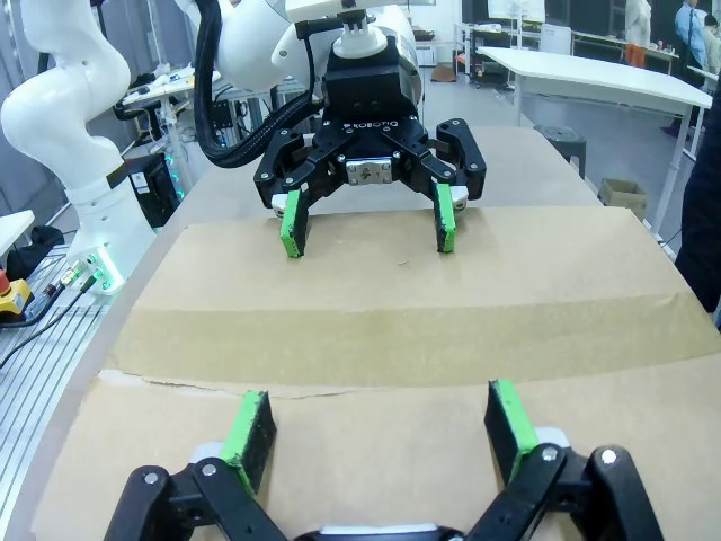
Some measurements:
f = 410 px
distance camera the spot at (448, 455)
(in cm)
14.2 centimeters
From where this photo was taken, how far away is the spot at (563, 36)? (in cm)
334.5 centimeters
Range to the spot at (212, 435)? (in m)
0.155 meters
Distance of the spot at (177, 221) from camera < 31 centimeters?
no
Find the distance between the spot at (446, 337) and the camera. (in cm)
18.7 centimeters
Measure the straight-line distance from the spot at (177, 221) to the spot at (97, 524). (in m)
0.459 meters
